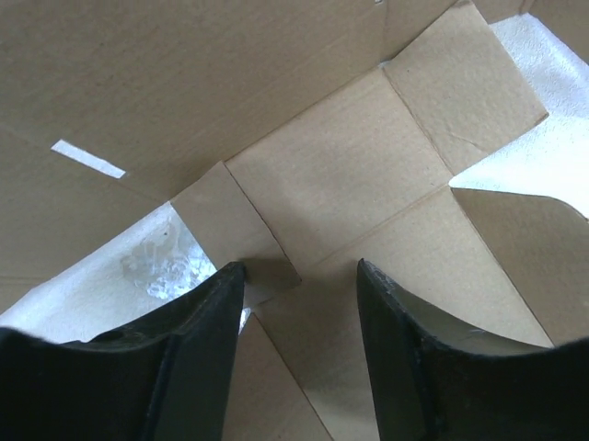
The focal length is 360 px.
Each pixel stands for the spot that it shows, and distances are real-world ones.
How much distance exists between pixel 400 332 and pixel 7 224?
12.2cm

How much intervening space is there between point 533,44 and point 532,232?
0.258ft

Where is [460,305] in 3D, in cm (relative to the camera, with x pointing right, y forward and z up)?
(6.8, 15.5, -3.4)

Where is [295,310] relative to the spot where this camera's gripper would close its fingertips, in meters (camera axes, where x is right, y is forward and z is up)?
(-0.001, 0.010, -0.019)

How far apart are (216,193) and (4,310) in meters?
0.119

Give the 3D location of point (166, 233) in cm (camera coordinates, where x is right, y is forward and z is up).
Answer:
(-6.2, 16.5, -0.4)

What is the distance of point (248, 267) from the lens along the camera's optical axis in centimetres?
16.0

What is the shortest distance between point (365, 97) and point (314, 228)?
61 mm

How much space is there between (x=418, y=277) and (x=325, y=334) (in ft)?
0.158

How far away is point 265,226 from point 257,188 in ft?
0.056

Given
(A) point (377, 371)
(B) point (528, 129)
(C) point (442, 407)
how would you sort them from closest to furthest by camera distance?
(C) point (442, 407) → (A) point (377, 371) → (B) point (528, 129)

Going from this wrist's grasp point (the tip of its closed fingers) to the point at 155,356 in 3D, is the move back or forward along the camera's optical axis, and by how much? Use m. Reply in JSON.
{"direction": "back", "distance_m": 0.086}

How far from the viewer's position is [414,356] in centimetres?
7.5

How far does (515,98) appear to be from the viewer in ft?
0.477

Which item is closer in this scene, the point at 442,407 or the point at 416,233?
the point at 442,407

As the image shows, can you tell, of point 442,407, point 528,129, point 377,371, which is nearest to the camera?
point 442,407

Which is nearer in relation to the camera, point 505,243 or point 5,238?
point 5,238

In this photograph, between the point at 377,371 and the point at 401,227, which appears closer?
the point at 377,371

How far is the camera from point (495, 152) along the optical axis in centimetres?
15.0

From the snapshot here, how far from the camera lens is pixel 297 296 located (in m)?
0.160

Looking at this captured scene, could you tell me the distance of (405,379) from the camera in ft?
0.267

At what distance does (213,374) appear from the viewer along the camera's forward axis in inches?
4.03

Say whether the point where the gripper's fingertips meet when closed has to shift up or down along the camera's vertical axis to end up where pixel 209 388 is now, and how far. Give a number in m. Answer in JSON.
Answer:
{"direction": "down", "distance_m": 0.026}

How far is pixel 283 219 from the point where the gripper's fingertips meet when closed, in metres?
0.025

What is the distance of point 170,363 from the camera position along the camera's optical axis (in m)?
0.070

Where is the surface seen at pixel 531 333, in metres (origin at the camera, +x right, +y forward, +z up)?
(0.097, 0.152, -0.045)

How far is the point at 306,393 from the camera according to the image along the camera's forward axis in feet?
0.528
